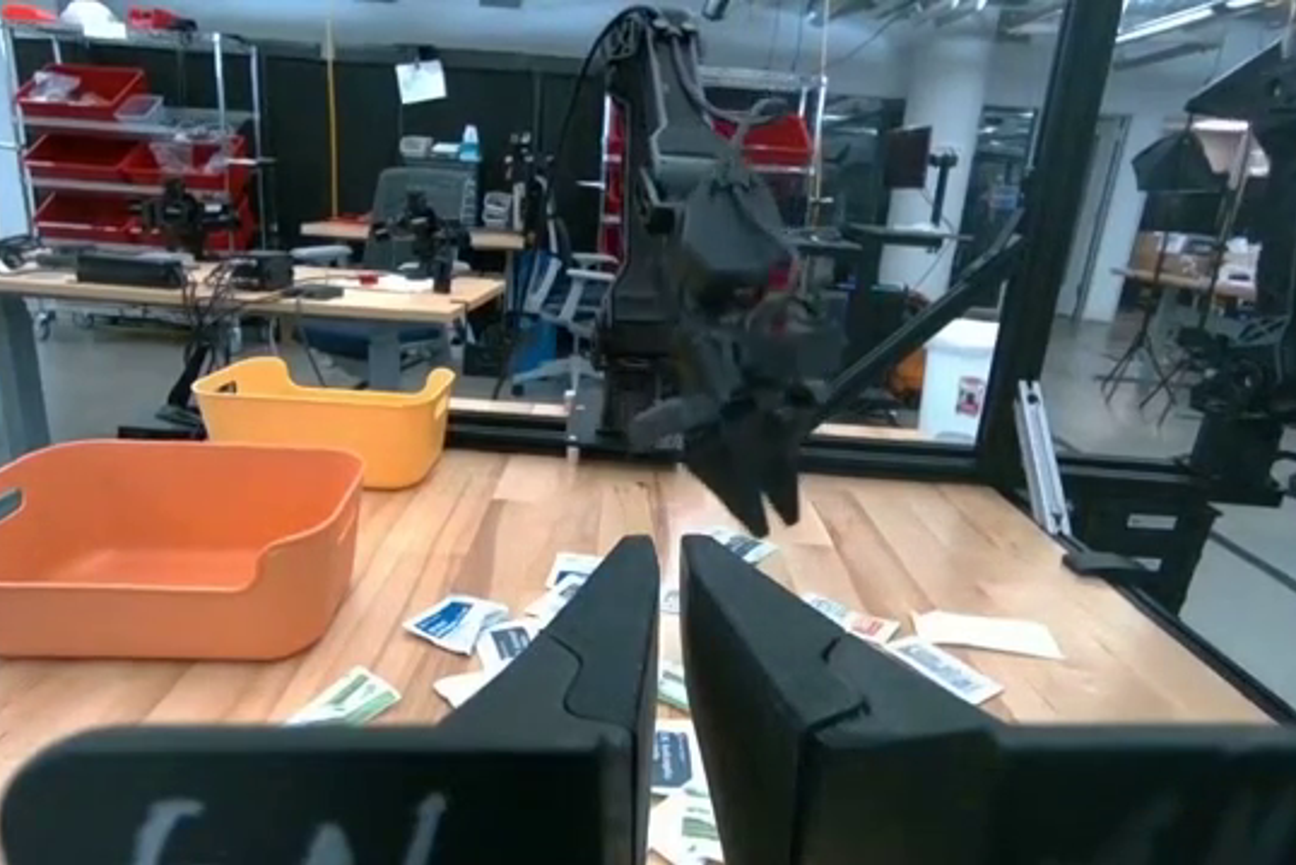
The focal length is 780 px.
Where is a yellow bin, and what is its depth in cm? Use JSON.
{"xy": [266, 410], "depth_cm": 62.6}
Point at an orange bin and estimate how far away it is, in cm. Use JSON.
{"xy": [131, 550], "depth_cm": 50.9}
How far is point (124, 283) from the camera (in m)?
2.025
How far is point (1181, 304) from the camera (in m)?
4.477
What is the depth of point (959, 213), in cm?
425.0
